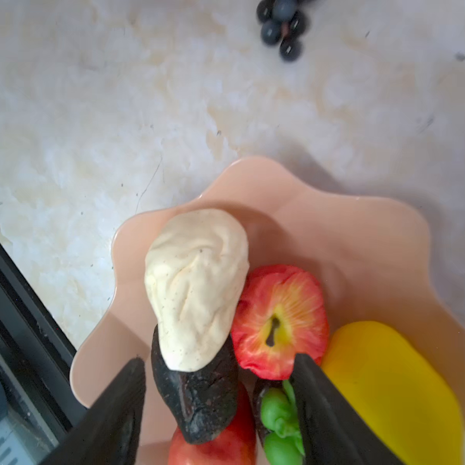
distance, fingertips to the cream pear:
5 centimetres
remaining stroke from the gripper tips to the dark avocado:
3 centimetres
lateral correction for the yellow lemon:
Right
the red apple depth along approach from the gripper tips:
5 centimetres
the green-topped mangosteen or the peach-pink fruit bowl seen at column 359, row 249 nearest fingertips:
The green-topped mangosteen
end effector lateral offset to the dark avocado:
1 centimetre to the left
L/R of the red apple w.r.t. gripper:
Right
